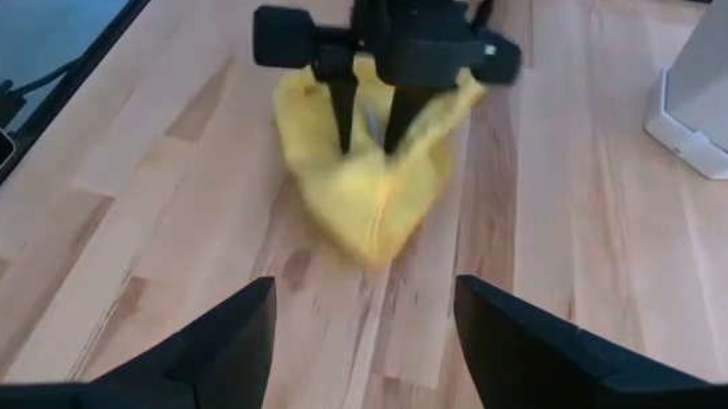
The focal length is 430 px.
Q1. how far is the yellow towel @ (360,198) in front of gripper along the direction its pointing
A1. around 0.188 metres

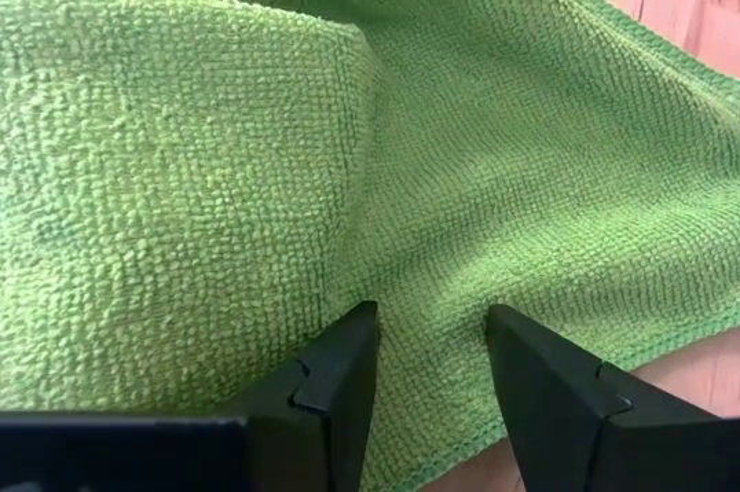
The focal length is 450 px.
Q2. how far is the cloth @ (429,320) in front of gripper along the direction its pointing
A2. around 0.006 metres

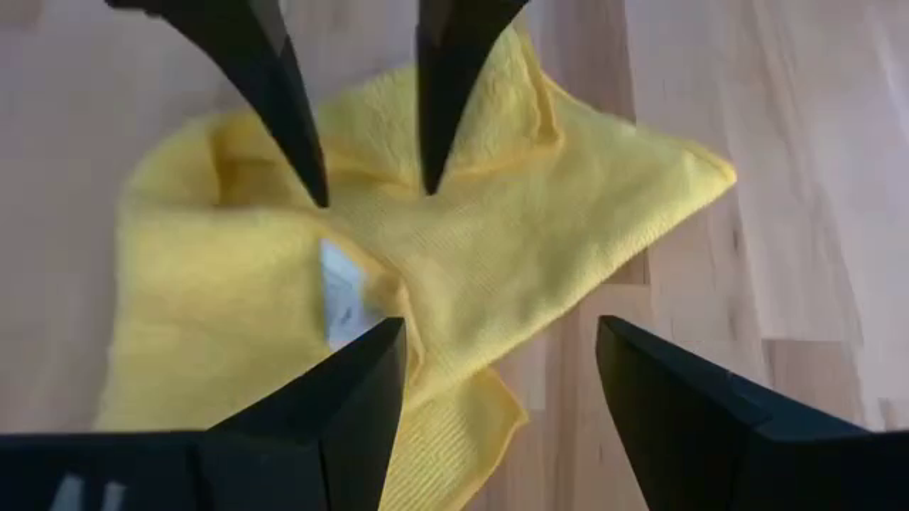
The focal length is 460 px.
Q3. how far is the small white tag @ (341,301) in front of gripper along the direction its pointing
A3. around 0.047 metres

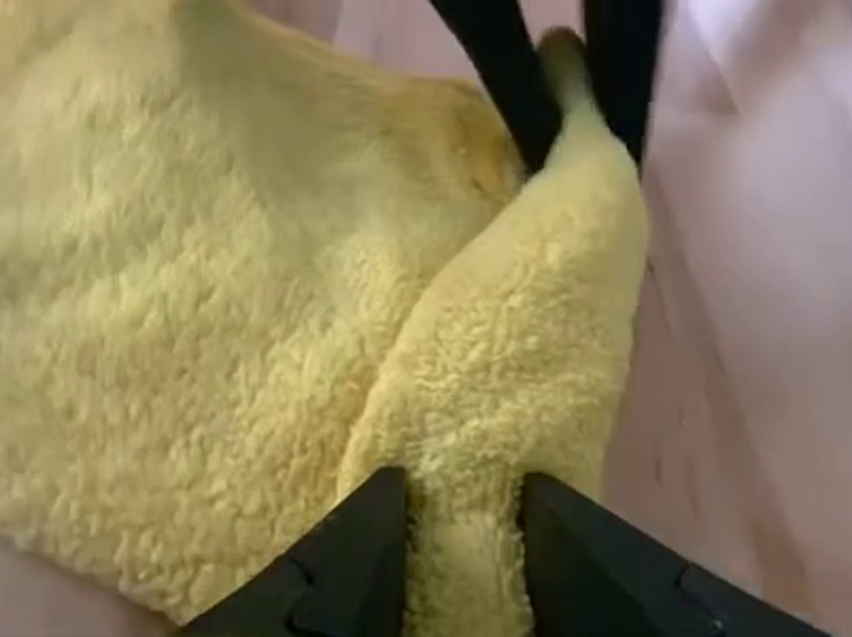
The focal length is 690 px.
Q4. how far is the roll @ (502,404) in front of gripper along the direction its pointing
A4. around 0.006 metres

